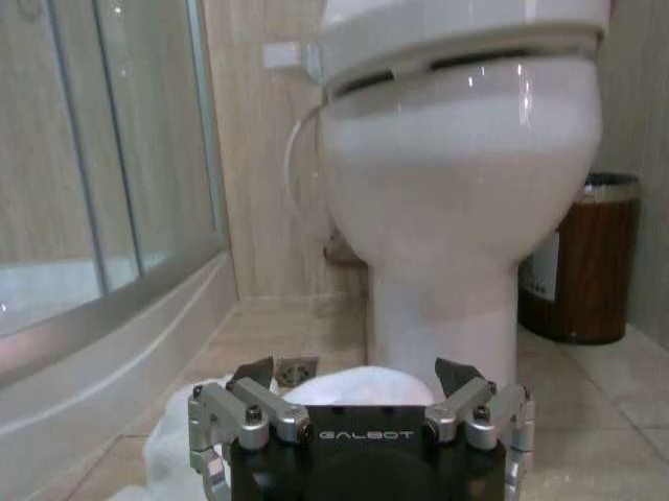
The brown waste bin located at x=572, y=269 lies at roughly 769 millimetres from the camera.
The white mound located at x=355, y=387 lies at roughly 533 millimetres from the camera.
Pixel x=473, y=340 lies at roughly 496 millimetres from the camera.
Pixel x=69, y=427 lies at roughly 578 millimetres from the camera.
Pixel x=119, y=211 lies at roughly 695 millimetres from the camera.
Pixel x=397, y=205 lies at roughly 412 millimetres from the camera.
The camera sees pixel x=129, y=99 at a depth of 714 millimetres.
